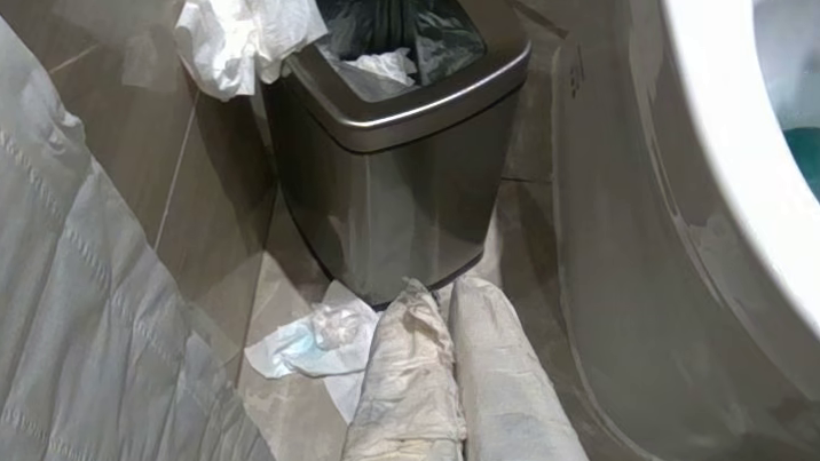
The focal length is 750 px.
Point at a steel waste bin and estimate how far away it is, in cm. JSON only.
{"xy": [391, 156], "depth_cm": 56.8}
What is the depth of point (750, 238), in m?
0.361
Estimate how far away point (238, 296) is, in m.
0.766
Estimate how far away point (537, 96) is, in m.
0.929
